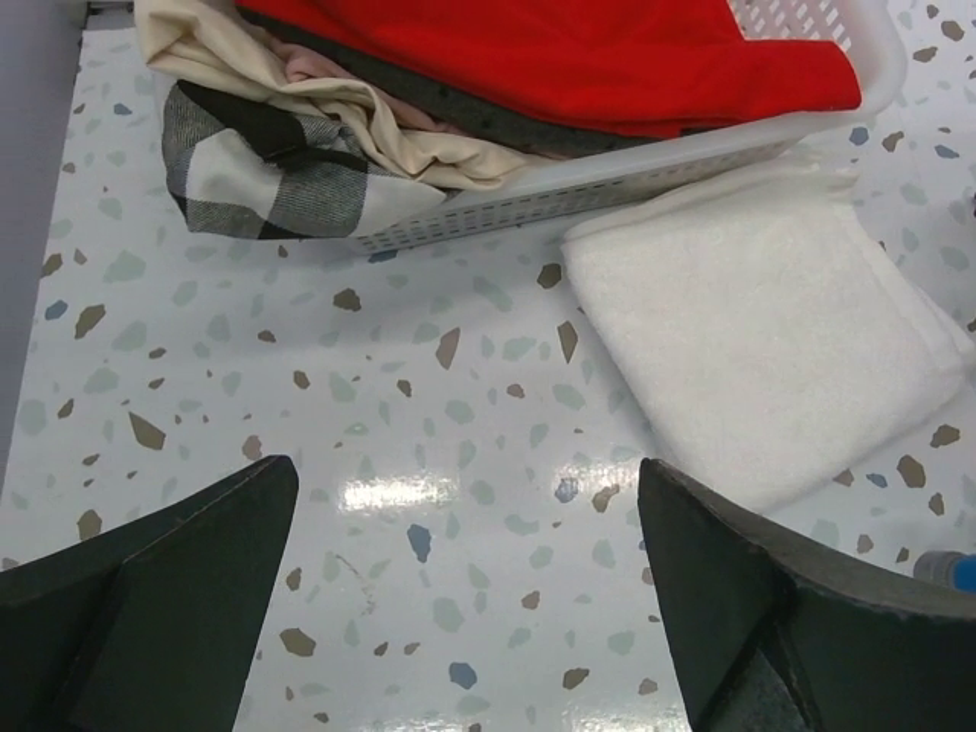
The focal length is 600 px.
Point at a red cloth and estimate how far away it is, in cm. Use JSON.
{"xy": [626, 67], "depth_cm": 28.2}
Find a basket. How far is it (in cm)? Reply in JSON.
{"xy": [626, 176], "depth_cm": 28.8}
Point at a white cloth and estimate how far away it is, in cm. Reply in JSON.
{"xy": [773, 346], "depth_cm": 33.0}
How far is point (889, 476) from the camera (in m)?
0.337
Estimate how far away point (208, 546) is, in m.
0.101
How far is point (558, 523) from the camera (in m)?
0.337
